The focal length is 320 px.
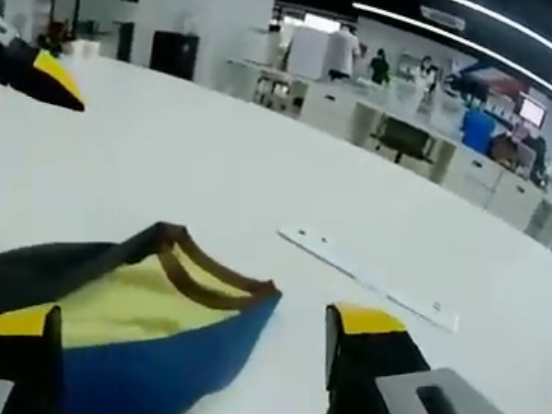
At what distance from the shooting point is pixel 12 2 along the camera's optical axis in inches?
136.23

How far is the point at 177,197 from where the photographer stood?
0.447 metres

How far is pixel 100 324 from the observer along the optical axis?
0.745 ft

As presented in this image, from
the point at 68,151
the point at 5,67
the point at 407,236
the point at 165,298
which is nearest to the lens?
the point at 5,67

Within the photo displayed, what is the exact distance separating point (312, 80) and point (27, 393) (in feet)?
7.867

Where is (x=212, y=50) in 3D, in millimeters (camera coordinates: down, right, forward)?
(-1386, -516, 2561)

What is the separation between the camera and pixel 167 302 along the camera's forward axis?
27.8 centimetres

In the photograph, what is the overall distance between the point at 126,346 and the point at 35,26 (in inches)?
267.82

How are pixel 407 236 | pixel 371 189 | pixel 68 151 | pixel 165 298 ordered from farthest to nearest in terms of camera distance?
pixel 371 189 > pixel 407 236 > pixel 68 151 > pixel 165 298

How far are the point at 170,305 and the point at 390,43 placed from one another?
6.856m

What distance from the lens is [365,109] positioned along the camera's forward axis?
2.394 meters

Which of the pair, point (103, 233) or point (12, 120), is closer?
point (103, 233)

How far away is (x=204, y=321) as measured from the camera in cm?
27.4

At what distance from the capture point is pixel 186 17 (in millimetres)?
2446

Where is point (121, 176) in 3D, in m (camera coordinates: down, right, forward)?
(-0.046, -0.235, 0.449)

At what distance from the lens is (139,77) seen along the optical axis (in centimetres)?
106.7

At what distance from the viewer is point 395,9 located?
5.109 metres

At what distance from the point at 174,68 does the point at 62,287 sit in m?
2.633

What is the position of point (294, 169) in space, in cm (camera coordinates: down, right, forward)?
(-7.5, 3.8, 65.5)

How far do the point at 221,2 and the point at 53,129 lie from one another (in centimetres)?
247.2

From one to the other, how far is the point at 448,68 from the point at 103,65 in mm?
6142
